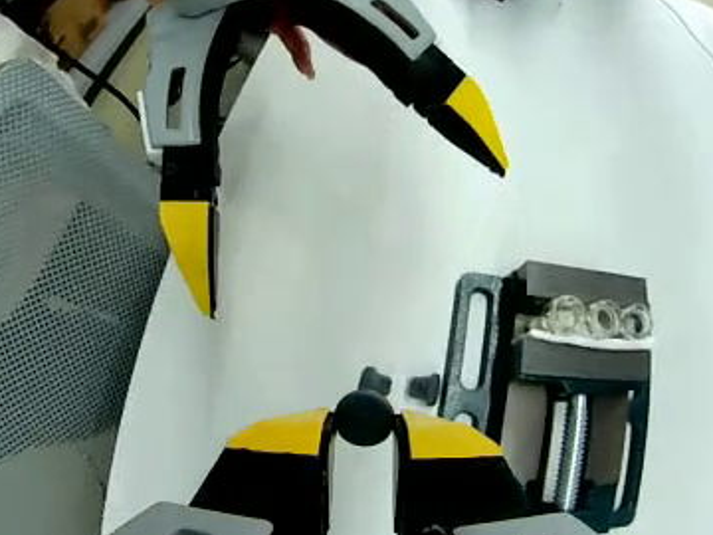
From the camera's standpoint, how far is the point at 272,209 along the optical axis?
270mm

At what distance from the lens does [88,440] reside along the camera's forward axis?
0.236 metres

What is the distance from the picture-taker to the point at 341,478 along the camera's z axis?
0.211 metres

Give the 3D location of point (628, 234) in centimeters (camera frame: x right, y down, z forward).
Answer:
(19.6, -1.7, 25.8)

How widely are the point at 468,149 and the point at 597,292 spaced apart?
0.340ft

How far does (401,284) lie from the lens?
9.85 inches

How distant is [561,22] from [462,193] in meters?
0.255

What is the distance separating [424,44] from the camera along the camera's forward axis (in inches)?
6.61

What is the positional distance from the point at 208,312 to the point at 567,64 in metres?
0.361

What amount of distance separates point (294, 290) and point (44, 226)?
0.162 m

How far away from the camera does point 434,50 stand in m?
0.170

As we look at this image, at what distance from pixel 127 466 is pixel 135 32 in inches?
66.75

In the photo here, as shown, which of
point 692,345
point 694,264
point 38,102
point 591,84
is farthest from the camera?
point 591,84

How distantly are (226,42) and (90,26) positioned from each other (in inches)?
60.95

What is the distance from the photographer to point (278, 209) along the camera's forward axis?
0.886 ft

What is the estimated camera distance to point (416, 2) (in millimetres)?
352

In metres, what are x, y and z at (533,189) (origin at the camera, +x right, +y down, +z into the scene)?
(0.124, -0.052, 0.272)

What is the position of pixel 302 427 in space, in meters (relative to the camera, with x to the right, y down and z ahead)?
(-0.013, 0.040, 0.098)

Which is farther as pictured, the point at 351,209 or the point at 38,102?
the point at 351,209

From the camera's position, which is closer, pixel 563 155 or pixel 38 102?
pixel 38 102

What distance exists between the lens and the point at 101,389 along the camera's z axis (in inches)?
9.72

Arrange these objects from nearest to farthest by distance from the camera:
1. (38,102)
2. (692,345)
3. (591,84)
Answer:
(38,102) < (692,345) < (591,84)

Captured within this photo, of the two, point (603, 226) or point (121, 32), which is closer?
point (603, 226)
